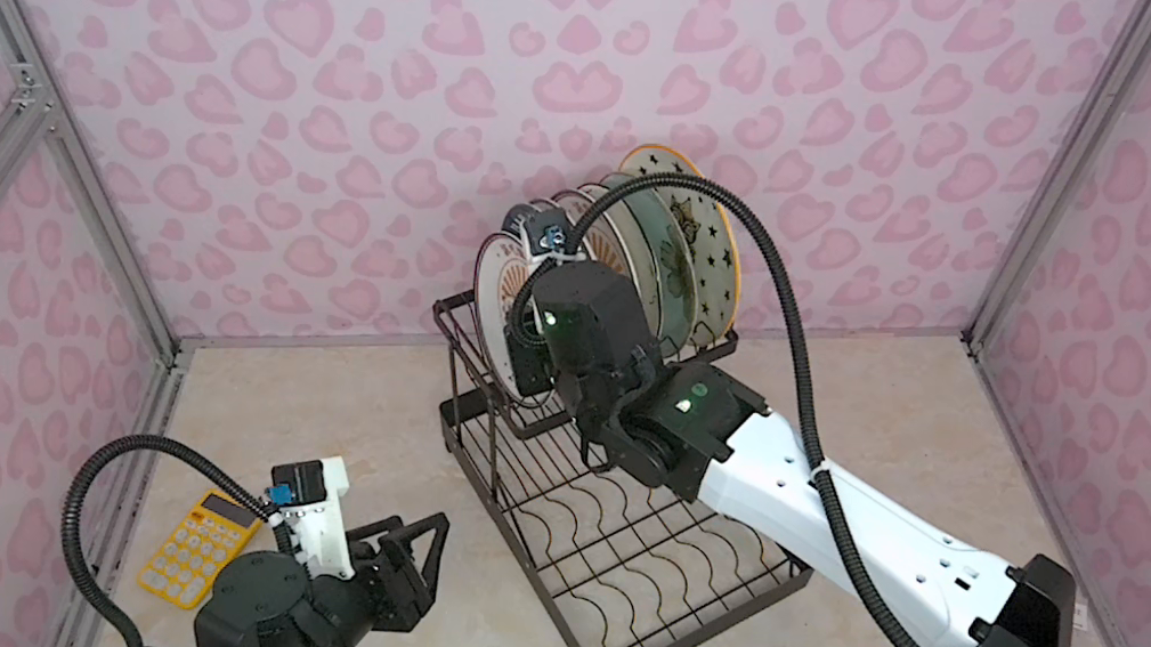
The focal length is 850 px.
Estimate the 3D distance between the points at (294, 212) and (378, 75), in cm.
22.2
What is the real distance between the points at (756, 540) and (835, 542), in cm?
52.2
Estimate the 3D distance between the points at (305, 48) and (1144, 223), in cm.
95.2
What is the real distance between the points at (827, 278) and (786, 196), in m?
0.161
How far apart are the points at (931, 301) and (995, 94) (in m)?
0.324
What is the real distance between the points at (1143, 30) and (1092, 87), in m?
0.083
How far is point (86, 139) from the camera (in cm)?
100.7
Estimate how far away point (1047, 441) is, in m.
1.129
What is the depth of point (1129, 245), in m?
0.975
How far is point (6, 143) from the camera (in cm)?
87.2
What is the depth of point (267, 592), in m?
0.530
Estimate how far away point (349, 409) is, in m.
1.170
